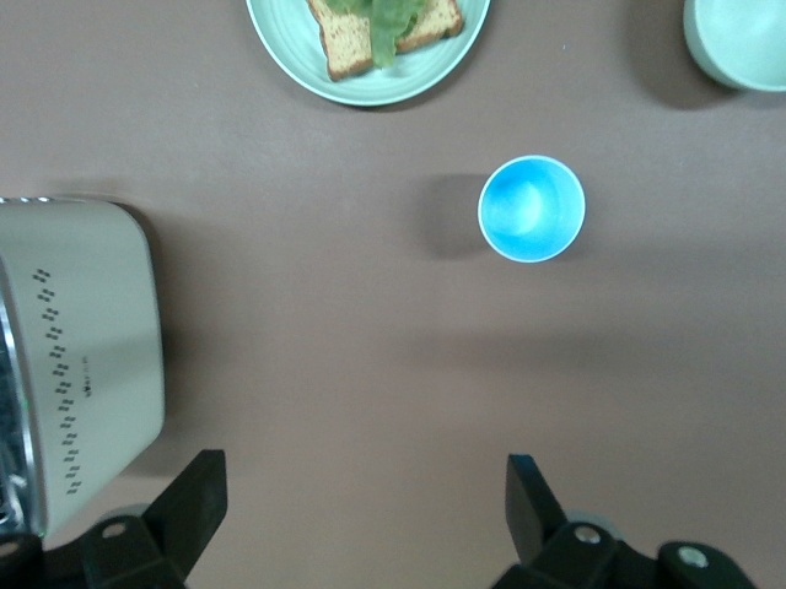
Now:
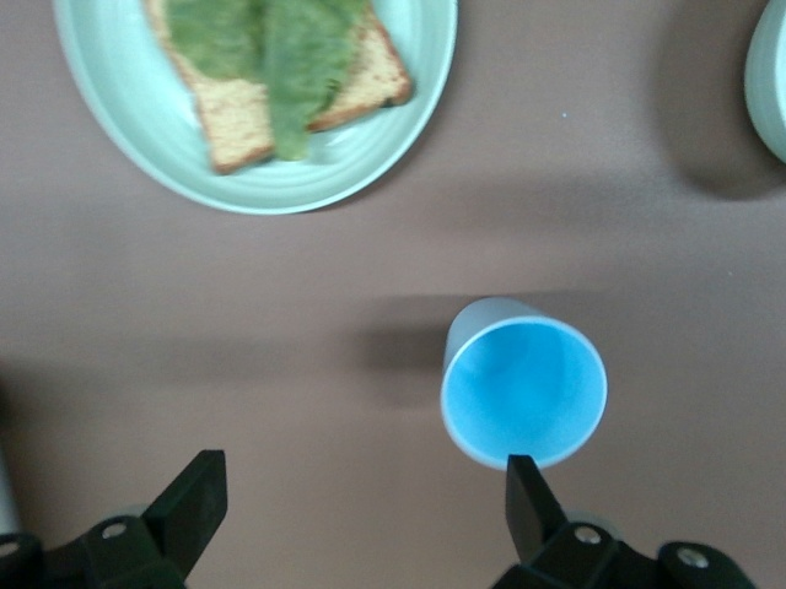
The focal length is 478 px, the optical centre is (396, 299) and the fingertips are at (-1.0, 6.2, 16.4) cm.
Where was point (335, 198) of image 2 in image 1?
[406, 95]
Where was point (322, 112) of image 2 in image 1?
[404, 36]
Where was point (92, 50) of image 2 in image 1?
out of view
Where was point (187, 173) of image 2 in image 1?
[308, 78]
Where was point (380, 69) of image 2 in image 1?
[443, 9]
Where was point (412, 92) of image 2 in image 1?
[462, 27]
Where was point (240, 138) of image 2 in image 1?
[348, 53]
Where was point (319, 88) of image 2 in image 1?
[405, 19]
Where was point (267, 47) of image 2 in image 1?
out of view
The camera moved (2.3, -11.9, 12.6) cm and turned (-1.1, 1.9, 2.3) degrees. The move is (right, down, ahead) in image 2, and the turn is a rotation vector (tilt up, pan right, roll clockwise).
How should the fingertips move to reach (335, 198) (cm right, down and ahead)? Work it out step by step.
Same point in image 1: (406, 95)
Lens distortion: small
Corrected for the turn = (406, 95) rotated by (1.1, -1.9, -2.3) degrees = (382, 84)
Shift in y = 84 - 198 = -114 px
Pixels from centre = 84 - 299 = -215 px
Depth = (focal length * move down - pixels from centre * move ahead) / shift = (478 * (-11.9) - (-215) * 12.6) / (-114) = (-5688.2 - (-2709)) / (-114) = -2979.2 / (-114) = 26.1 cm
Right of the camera = (x - centre x) * depth / focal length = (335 - 396) * 26.1 / 478 = -3.3 cm
Down from the camera = (y - centre y) * depth / focal length = (198 - 299) * 26.1 / 478 = -5.5 cm
Offset = (right, down, depth) - fingertips = (-3.3, -5.5, 26.1) - (-1.0, 6.2, 16.4) = (-2.3, -11.7, 9.7) cm
Between the fingers? no
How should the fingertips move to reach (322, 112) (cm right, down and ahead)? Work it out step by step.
Same point in image 1: (404, 36)
Lens distortion: small
Corrected for the turn = (404, 36) rotated by (1.1, -1.9, -2.3) degrees = (377, 24)
Shift in y = 24 - 112 = -88 px
Pixels from centre = 24 - 299 = -275 px
Depth = (focal length * move down - pixels from centre * move ahead) / shift = (478 * (-11.9) - (-275) * 12.6) / (-88) = (-5688.2 - (-3465)) / (-88) = -2223.2 / (-88) = 25.3 cm
Right of the camera = (x - centre x) * depth / focal length = (322 - 396) * 25.3 / 478 = -3.9 cm
Down from the camera = (y - centre y) * depth / focal length = (112 - 299) * 25.3 / 478 = -9.9 cm
Offset = (right, down, depth) - fingertips = (-3.9, -9.9, 25.3) - (-1.0, 6.2, 16.4) = (-2.9, -16.1, 8.9) cm
Between the fingers? no
